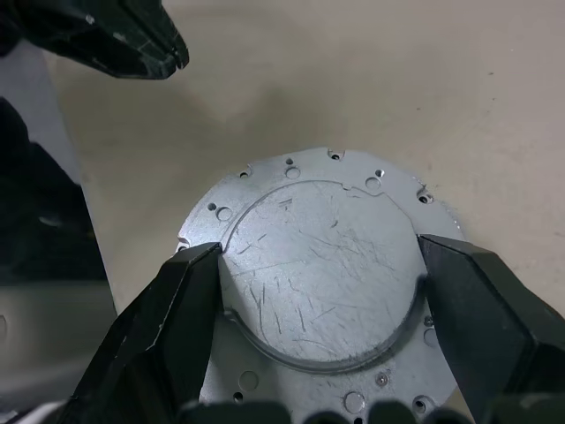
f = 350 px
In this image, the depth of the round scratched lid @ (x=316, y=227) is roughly 9.8 centimetres.
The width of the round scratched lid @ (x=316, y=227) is 6.5 centimetres.
